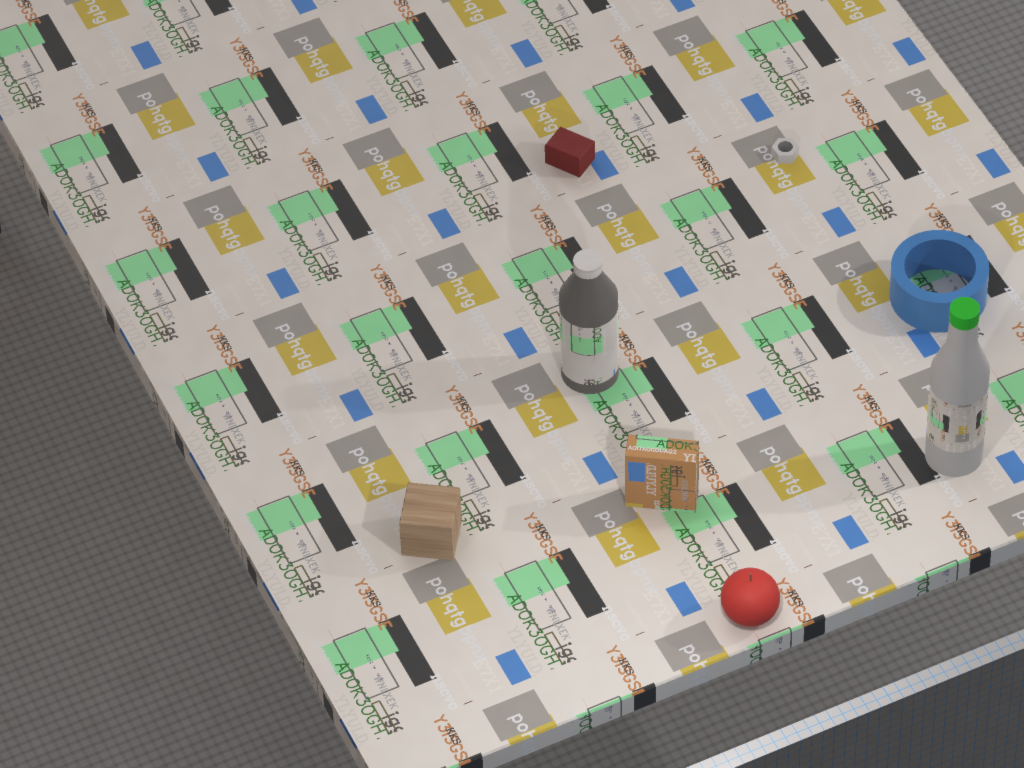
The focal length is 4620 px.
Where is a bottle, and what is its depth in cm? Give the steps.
Position in the image: (589, 326)
Edge pixels: (560, 321), (618, 321)
Size in the image = 618 - 560 = 58 px
Physical size ≈ 6.0 cm
Depth = focal length × physical size / size in the image = 4620 × 6.0 / 58 = 477.9 cm
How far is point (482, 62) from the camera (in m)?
5.168
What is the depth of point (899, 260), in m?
4.897
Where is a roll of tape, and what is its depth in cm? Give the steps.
Position in the image: (931, 257)
Edge pixels: (936, 332), (942, 230)
Size in the image = √((942 - 936)² + (332 - 230)²) = 102 px
Physical size ≈ 11.3 cm
Depth = focal length × physical size / size in the image = 4620 × 11.3 / 102 = 511.8 cm
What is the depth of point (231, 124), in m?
5.116
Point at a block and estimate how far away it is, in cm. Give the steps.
Position in the image: (569, 152)
Edge pixels: (547, 142), (592, 161)
Size in the image = √((592 - 547)² + (161 - 142)²) = 49 px
Physical size ≈ 5.4 cm
Depth = focal length × physical size / size in the image = 4620 × 5.4 / 49 = 509.1 cm
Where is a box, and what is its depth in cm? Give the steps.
Position in the image: (661, 473)
Edge pixels: (625, 470), (698, 477)
Size in the image = √((698 - 625)² + (477 - 470)²) = 73 px
Physical size ≈ 7.4 cm
Depth = focal length × physical size / size in the image = 4620 × 7.4 / 73 = 468.3 cm
